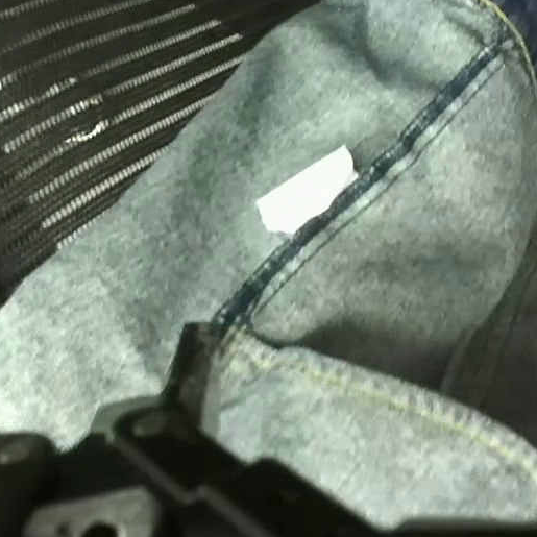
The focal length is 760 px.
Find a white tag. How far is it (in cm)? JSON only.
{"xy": [300, 198], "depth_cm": 30.0}
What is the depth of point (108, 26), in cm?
30.4
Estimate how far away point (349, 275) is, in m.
0.28
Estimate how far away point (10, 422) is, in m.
0.25
